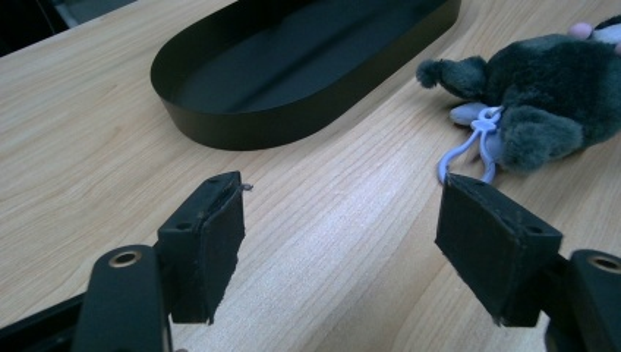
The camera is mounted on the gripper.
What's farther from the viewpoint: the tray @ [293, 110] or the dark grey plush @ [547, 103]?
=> the tray
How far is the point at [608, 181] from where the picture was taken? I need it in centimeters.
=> 16.1cm
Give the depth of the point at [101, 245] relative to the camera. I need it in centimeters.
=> 17.3cm
